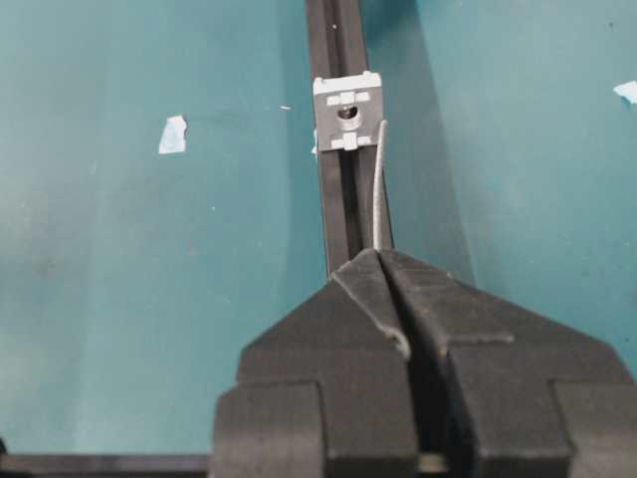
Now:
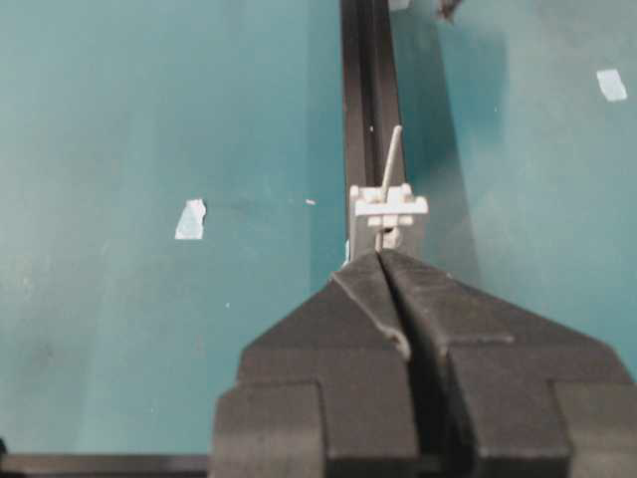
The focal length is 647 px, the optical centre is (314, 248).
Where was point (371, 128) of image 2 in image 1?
[334, 26]
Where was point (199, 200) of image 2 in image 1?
[179, 116]
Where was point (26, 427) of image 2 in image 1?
[36, 334]
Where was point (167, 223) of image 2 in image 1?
[150, 140]
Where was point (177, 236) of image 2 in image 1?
[161, 151]
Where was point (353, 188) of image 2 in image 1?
[317, 80]
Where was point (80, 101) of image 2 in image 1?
[56, 35]
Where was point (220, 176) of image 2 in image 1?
[197, 93]
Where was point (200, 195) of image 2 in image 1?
[179, 111]
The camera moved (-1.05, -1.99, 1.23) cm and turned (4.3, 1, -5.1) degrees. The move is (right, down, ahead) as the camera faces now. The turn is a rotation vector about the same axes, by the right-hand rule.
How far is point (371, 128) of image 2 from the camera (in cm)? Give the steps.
In image 1: (334, 26)
Lens distortion: small
Corrected for the turn = (334, 26) rotated by (-4.3, -1, 5.1) degrees = (339, 81)
Disparity in y = 81 - 128 = -47 px
Pixels from centre = 81 - 248 = -167 px
Depth = (focal length * move down - pixels from centre * move ahead) / disparity = (647 * (-1.99) - (-167) * 1.23) / (-47) = (-1287.53 - (-205.41)) / (-47) = -1082.12 / (-47) = 23.0 cm
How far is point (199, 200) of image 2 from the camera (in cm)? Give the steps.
In image 1: (179, 116)
Lens distortion: small
Corrected for the turn = (179, 116) rotated by (-4.3, -1, 5.1) degrees = (179, 154)
Disparity in y = 154 - 200 = -46 px
Pixels from centre = 154 - 248 = -94 px
Depth = (focal length * move down - pixels from centre * move ahead) / disparity = (647 * (-1.99) - (-94) * 1.23) / (-46) = (-1287.53 - (-115.62)) / (-46) = -1171.91 / (-46) = 25.5 cm
